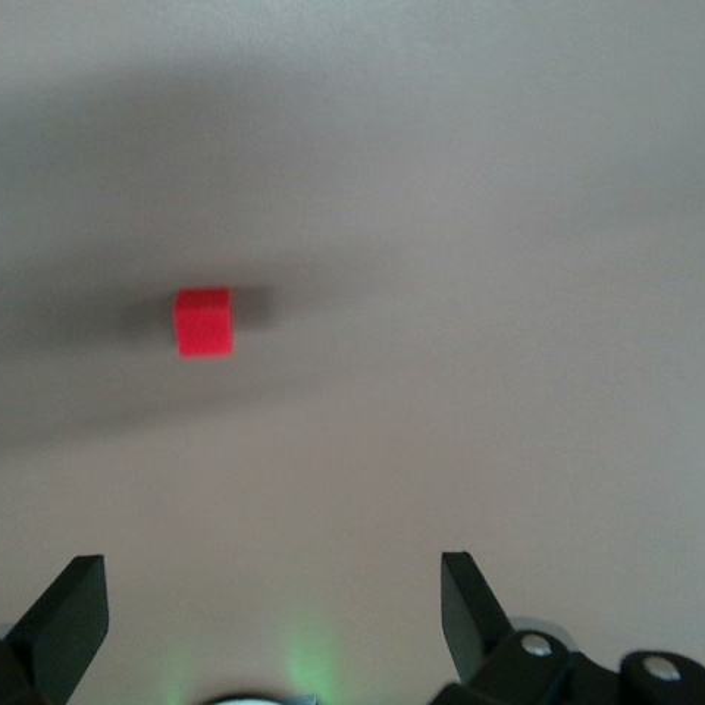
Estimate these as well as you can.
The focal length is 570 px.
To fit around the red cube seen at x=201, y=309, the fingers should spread 4 cm.
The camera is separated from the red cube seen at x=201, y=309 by 37 cm.
